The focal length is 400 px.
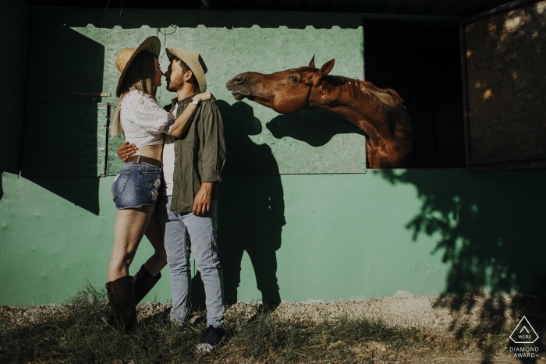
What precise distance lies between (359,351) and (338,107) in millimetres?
2119

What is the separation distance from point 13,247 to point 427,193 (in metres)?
3.92

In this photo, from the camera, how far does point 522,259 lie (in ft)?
12.8

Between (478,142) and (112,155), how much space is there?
358 cm

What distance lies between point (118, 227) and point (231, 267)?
136cm

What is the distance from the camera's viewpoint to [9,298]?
11.8 feet

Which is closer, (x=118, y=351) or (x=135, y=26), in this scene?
(x=118, y=351)

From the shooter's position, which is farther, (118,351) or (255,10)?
(255,10)

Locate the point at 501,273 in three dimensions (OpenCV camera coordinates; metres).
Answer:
(2.22, 0.89, 3.86)

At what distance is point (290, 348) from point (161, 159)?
159cm

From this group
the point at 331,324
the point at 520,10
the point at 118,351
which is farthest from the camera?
the point at 520,10

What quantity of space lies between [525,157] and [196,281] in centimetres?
316

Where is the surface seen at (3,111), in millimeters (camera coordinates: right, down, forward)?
(-2355, -614, 3482)

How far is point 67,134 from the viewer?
3832mm

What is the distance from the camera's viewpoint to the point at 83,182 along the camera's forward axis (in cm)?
375

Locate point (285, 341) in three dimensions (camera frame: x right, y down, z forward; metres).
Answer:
(0.09, 1.11, 2.76)

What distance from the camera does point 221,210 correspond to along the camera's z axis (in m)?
3.76

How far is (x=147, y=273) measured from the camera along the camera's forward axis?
3.07 metres

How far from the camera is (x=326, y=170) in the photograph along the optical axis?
3889 millimetres

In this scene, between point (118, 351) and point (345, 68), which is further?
point (345, 68)

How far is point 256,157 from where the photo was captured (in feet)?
12.7

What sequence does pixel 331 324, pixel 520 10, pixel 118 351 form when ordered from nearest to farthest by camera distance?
pixel 118 351, pixel 331 324, pixel 520 10

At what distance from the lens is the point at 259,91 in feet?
11.3
